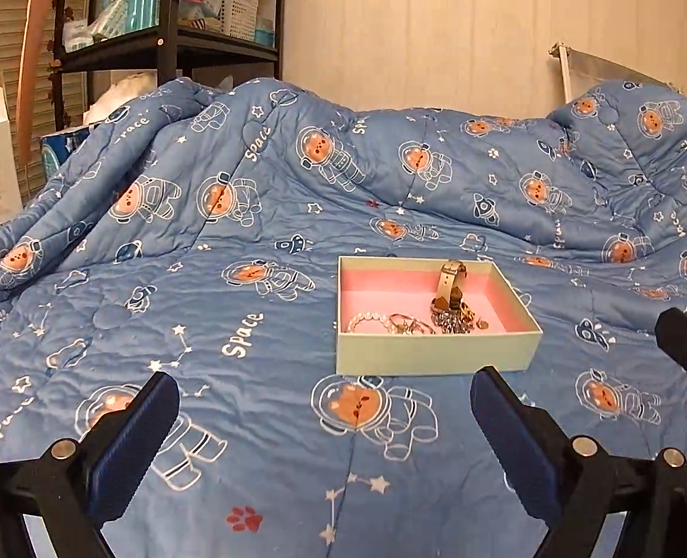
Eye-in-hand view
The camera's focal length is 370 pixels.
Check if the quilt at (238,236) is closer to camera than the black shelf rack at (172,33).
yes
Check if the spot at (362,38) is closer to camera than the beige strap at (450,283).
no
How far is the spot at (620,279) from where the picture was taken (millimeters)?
489 millimeters or so.
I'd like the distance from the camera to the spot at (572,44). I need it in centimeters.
Looks like 104.4 centimeters.
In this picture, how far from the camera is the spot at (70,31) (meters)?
Approximately 0.655 meters.
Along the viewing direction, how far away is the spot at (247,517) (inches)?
Depth: 7.4 inches.
